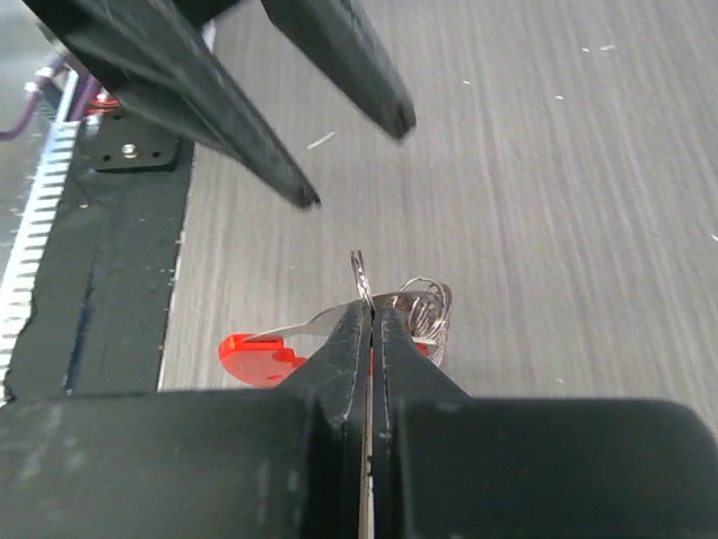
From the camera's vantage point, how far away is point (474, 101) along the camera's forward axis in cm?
39.3

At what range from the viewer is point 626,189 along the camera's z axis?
34.7cm

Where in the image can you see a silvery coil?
(425, 310)

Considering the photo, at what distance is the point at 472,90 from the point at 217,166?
0.680ft

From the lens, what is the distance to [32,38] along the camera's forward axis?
484 millimetres

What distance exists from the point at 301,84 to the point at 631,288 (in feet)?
0.963

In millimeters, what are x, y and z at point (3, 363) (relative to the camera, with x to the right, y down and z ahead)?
(-236, 62, 352)

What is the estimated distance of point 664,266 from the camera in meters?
0.322

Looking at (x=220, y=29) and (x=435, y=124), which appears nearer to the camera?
(x=435, y=124)

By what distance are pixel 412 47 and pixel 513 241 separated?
0.194m

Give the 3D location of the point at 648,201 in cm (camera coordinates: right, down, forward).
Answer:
(19.9, -4.7, 34.2)

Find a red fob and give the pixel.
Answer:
[258, 356]

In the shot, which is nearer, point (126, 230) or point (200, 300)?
point (200, 300)

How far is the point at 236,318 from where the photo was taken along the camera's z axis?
345 mm

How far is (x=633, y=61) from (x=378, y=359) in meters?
0.403

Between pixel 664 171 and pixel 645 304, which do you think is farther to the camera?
pixel 664 171

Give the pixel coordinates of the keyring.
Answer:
(358, 271)

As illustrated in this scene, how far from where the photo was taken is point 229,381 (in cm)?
32.8

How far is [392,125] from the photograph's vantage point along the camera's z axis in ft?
0.435

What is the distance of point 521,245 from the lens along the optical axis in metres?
0.341
